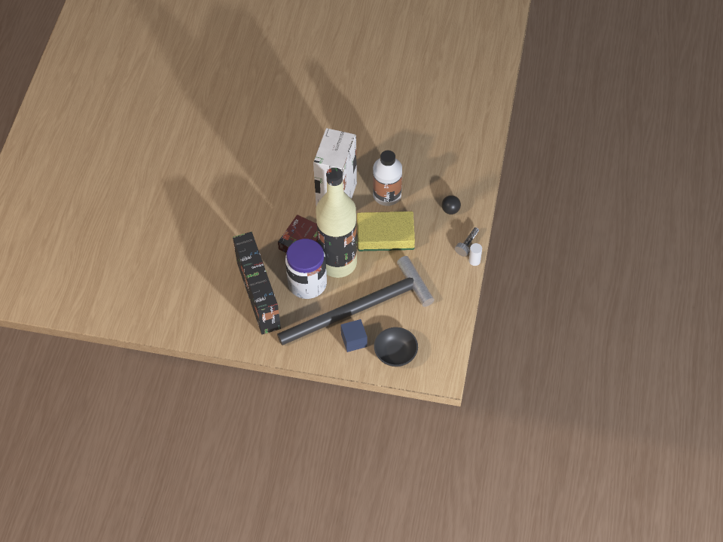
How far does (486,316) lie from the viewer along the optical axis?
3.484m

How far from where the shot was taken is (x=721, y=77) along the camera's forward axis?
12.842ft

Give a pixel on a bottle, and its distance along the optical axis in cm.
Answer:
(337, 226), 243.9 cm

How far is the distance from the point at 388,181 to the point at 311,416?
927 mm

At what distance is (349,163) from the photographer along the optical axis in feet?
8.468

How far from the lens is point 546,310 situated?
3.493 meters

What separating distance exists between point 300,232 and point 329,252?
0.403ft

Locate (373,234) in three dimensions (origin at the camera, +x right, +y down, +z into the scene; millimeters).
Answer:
(25, -74, 2610)

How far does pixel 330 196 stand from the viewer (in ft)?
7.870

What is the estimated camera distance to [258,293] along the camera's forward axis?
246.5 centimetres

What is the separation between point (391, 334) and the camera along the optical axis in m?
2.510

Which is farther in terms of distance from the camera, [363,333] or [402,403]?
[402,403]

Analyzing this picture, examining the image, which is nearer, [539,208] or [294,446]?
[294,446]

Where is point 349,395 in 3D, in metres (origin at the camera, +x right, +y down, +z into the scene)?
(-0.030, 0.324, 3.364)

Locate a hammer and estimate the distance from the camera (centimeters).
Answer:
(364,302), 253.6 centimeters

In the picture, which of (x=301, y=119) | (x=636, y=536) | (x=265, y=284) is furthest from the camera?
(x=636, y=536)

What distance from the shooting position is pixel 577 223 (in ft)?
11.943

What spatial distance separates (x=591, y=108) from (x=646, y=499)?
123.5cm

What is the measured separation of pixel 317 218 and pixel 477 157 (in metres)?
0.462
